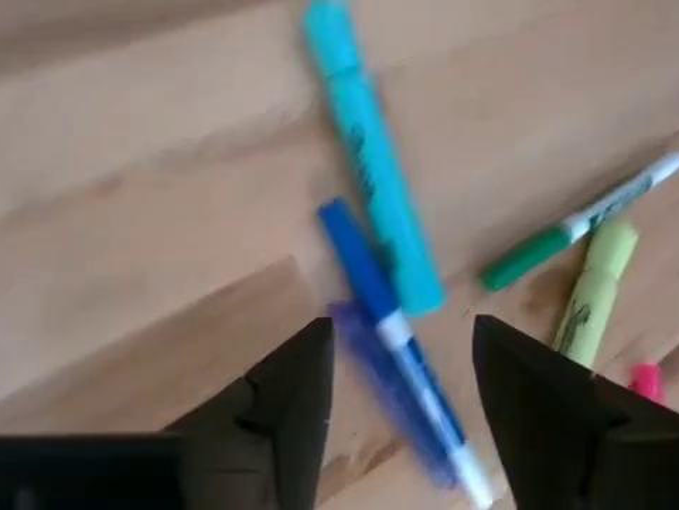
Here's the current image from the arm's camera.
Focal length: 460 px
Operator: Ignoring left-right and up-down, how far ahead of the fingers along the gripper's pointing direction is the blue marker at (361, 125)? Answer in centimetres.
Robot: 8.2 cm.
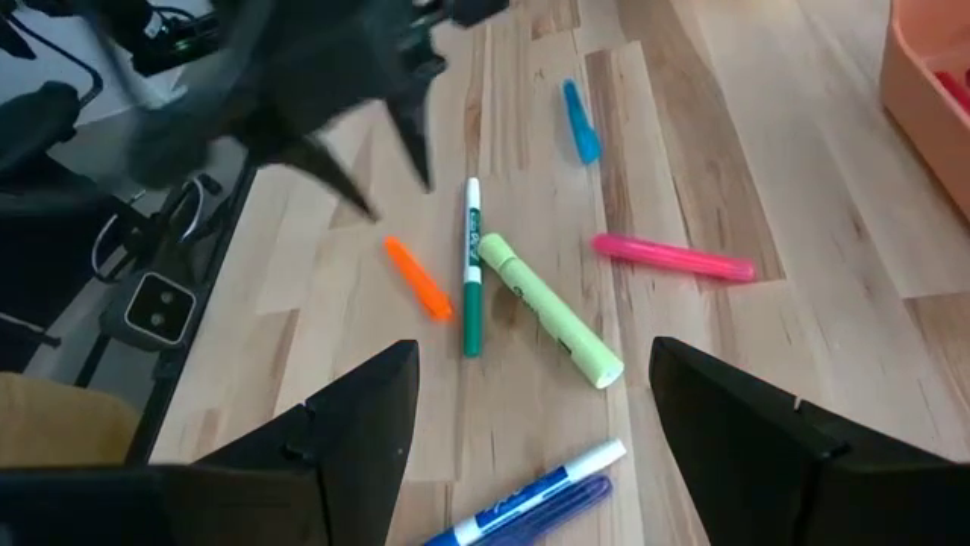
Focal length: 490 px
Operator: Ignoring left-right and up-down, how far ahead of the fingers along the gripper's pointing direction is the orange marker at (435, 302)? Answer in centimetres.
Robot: 19.1 cm.
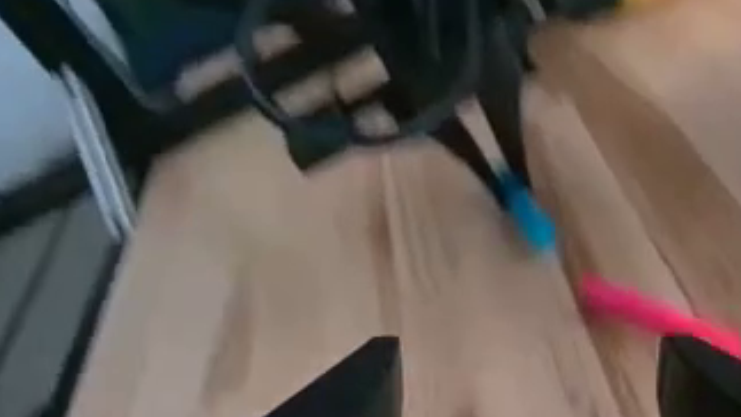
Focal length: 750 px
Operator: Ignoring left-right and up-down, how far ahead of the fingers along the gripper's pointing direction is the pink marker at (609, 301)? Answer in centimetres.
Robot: 20.4 cm.
